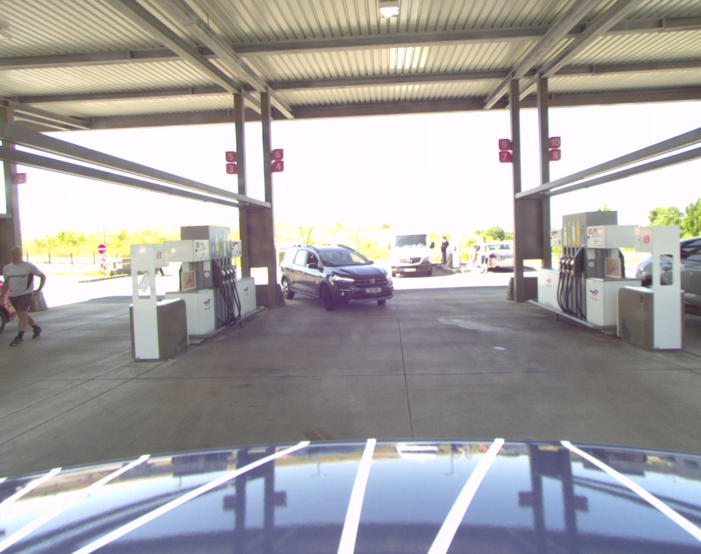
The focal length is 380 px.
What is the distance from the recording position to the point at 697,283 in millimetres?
5511

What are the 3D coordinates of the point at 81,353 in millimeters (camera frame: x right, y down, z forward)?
(-4628, 1306, 6941)

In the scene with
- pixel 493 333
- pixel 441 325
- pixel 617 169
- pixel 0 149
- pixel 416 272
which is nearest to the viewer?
pixel 0 149

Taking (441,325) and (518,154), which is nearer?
(441,325)

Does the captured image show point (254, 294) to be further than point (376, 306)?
No

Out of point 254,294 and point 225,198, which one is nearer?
point 225,198

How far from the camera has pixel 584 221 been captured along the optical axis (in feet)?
20.0

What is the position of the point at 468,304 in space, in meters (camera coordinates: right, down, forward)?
(3.26, 0.74, 10.29)

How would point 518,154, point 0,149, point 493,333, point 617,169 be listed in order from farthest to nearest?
point 518,154, point 493,333, point 617,169, point 0,149

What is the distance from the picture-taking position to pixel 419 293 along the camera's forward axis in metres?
12.8

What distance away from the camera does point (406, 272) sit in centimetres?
1746

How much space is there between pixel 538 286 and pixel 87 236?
64.0 meters

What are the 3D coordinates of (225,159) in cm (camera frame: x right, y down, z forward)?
(-320, -303, 971)

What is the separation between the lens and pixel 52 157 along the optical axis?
348 centimetres

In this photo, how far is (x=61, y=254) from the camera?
50.5m

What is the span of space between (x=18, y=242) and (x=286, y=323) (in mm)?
7998

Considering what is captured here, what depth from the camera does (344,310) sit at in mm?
10063

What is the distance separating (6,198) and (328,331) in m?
9.53

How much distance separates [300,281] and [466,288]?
6272mm

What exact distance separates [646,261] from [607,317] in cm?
120

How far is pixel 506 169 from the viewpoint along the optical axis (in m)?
8.93

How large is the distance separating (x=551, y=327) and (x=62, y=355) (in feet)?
28.9

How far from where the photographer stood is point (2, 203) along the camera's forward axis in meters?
10.4
